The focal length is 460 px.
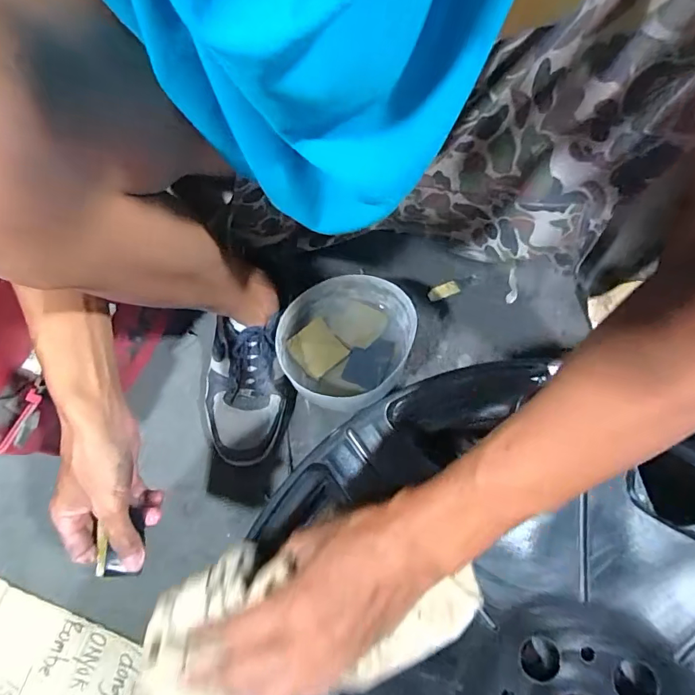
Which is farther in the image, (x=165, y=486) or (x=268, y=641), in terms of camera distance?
(x=165, y=486)

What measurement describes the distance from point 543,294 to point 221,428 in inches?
19.37

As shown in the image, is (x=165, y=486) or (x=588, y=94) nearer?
(x=588, y=94)

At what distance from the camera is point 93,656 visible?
51.0cm

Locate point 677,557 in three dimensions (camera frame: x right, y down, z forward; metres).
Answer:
(0.249, 0.160, 0.365)

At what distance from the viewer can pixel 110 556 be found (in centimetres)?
37.1

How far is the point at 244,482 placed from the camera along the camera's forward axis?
0.583 metres

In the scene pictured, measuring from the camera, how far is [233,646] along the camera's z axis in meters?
0.263

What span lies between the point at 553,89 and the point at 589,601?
0.382 meters

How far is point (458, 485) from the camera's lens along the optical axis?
0.873 ft

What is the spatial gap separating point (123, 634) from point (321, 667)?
398 mm

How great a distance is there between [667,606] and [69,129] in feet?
1.607

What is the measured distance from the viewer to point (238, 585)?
28.7cm

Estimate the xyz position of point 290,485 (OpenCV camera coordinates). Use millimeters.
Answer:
(-44, 106, 349)

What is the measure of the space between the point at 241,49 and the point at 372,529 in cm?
25.2

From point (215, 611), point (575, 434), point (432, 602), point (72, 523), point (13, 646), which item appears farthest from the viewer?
point (13, 646)

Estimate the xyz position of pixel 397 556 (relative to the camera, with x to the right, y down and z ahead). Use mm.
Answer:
(28, 123, 270)

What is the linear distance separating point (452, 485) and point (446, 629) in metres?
0.120

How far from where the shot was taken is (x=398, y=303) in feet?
1.843

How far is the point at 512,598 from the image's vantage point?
35.2 cm

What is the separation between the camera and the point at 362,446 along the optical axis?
14.21 inches

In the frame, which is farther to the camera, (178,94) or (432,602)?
(432,602)

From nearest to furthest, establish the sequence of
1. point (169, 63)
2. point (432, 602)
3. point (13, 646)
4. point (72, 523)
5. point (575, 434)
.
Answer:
point (169, 63) → point (575, 434) → point (432, 602) → point (72, 523) → point (13, 646)
